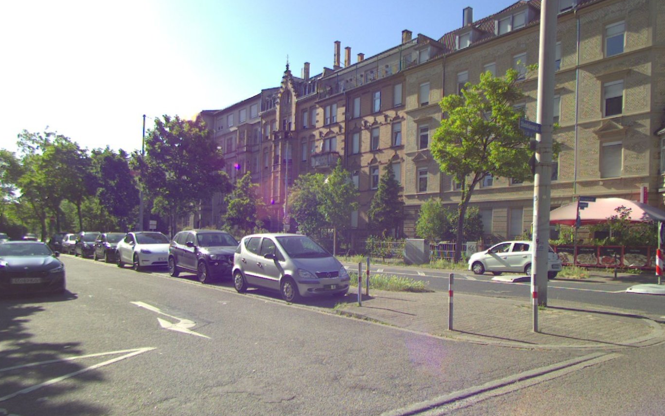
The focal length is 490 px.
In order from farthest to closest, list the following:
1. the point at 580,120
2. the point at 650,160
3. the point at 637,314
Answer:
1. the point at 580,120
2. the point at 650,160
3. the point at 637,314

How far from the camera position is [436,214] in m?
34.6

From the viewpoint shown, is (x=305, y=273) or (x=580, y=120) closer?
(x=305, y=273)

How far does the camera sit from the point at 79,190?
45110 mm

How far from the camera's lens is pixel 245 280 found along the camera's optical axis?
1296 cm

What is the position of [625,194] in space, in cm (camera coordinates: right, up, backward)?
(1715, 73, -2939)

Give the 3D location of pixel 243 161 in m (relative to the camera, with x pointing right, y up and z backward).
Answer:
(-12.15, 5.98, -65.47)

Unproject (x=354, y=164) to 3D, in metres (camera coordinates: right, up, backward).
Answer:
(2.19, 4.09, -48.64)

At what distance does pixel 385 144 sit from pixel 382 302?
1421 inches

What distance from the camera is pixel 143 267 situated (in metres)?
21.3

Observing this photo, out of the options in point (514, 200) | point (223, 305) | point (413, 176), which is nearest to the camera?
point (223, 305)

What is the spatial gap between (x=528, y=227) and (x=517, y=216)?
7310 mm

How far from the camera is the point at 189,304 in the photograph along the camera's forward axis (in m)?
10.4

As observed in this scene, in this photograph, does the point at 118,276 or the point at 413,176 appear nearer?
the point at 118,276

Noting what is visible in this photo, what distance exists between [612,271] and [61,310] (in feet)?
76.8

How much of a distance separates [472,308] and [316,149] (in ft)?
146

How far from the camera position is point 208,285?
14.4 meters

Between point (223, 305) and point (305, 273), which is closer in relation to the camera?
point (223, 305)

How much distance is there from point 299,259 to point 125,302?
411cm

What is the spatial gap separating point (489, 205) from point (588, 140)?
309 inches

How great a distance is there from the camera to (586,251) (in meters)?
25.3

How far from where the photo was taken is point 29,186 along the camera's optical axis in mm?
44638

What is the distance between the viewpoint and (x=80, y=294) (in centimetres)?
1194
